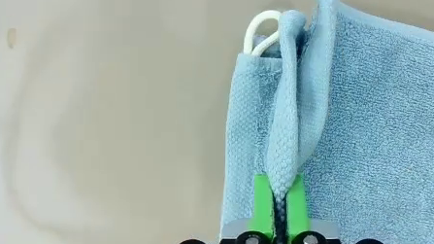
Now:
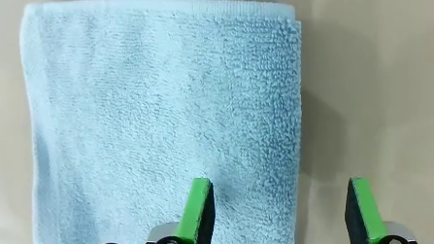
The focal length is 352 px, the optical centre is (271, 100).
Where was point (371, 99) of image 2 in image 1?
out of view
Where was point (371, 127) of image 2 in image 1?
out of view
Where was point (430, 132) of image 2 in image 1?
out of view
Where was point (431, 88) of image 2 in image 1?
out of view
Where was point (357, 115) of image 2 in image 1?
out of view
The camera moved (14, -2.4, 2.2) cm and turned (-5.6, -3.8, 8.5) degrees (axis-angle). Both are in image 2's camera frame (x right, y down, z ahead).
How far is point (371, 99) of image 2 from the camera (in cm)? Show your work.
In image 1: out of view, so can't triangulate
Depth ≈ 15.6 cm
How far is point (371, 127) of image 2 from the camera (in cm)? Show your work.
In image 1: out of view, so can't triangulate
Depth ≈ 15.9 cm
